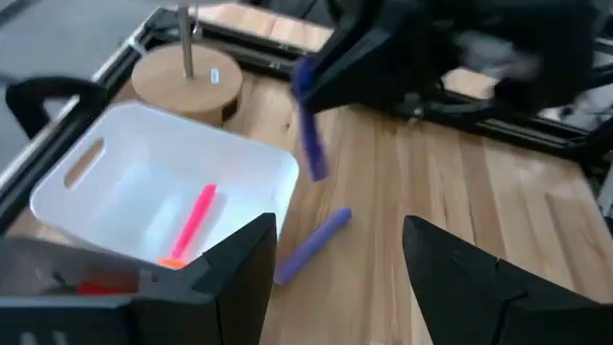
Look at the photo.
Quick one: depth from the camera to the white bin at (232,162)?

0.362 meters

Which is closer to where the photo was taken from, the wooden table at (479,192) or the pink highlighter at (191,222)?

the pink highlighter

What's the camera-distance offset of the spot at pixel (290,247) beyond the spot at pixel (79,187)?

0.059 meters

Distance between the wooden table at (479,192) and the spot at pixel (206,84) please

0.408 meters

